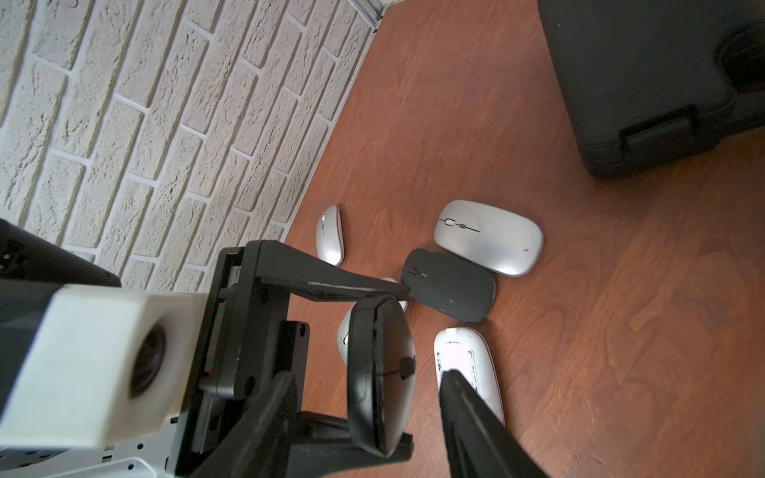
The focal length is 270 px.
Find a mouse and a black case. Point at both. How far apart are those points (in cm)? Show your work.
Mouse: pixel (484, 233), depth ≈ 27.5 cm
Black case: pixel (660, 67), depth ≈ 17.5 cm
Gap across the image ≈ 12.4 cm
Depth gap = 27.5 − 17.5 = 10.0 cm
Total distance = √(gap across the image² + depth gap²) = √(12.4² + 10.0²) = 15.9 cm
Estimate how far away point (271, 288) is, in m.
0.134
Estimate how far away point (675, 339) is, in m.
0.181
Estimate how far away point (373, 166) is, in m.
0.447
